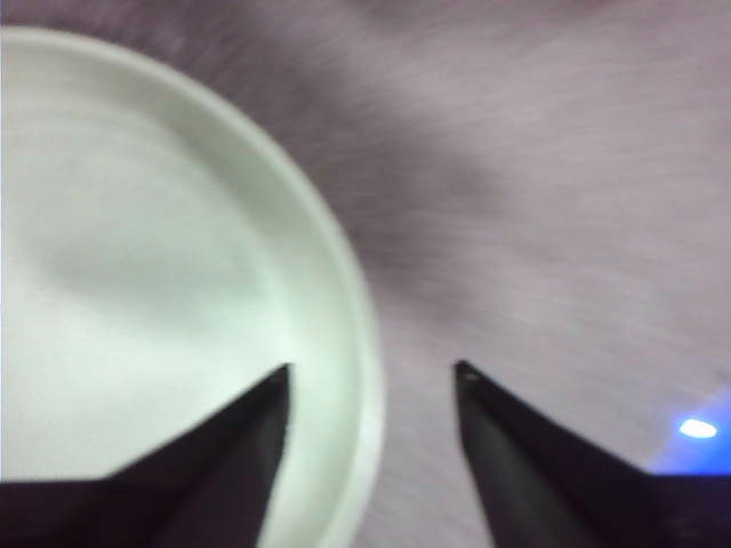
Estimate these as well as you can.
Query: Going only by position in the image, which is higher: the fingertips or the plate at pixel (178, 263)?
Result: the plate at pixel (178, 263)
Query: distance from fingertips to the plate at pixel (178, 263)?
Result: approx. 7.8 cm
